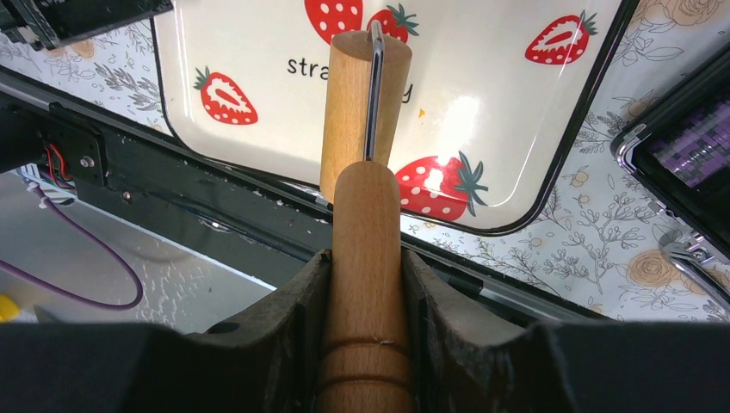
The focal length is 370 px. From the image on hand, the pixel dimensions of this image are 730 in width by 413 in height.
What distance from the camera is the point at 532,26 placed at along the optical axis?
254 millimetres

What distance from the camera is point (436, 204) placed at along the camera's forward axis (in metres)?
0.34

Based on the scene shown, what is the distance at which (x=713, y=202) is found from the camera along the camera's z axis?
0.24 metres

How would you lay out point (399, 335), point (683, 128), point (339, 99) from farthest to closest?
point (683, 128) > point (339, 99) > point (399, 335)

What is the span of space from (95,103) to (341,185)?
38.2 cm

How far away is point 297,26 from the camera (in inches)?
11.67

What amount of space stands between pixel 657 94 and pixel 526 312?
8.60 inches

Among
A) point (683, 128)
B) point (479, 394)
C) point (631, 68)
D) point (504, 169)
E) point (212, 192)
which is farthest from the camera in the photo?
point (212, 192)

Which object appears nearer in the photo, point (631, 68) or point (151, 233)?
point (631, 68)

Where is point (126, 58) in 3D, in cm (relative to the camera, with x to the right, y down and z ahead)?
(-23.5, -14.8, 35.7)

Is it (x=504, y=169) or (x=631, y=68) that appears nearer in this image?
(x=631, y=68)

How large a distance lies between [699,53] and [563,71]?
7.9 centimetres

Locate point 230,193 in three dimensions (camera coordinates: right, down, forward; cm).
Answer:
(-15.0, -1.9, 40.4)

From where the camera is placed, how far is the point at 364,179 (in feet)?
0.51

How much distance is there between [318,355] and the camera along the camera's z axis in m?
0.12

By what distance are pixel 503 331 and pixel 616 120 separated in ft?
0.88

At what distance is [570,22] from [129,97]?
1.324ft

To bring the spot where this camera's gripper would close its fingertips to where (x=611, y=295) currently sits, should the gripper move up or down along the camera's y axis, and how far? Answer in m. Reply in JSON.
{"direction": "down", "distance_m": 0.060}

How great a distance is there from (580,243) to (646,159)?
0.10 meters

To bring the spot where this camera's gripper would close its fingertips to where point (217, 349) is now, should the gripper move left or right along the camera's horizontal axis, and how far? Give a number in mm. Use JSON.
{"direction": "left", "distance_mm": 17}

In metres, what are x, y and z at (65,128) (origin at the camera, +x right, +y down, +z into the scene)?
(-0.340, -0.092, 0.414)

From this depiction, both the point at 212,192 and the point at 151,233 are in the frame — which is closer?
the point at 212,192

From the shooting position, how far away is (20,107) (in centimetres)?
41.7

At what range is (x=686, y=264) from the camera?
29.7 centimetres

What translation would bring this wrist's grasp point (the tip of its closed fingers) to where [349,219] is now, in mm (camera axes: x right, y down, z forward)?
(-7, -15, -7)

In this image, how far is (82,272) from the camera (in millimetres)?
560

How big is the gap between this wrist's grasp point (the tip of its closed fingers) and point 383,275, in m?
0.03
